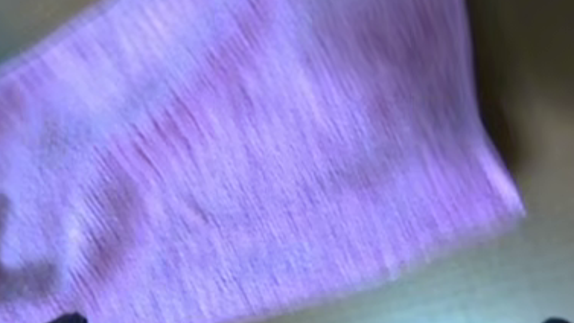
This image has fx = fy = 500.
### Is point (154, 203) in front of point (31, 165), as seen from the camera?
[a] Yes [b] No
[a] Yes

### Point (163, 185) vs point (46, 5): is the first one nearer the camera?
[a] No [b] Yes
[b] Yes

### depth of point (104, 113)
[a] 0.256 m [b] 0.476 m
[a] 0.256 m

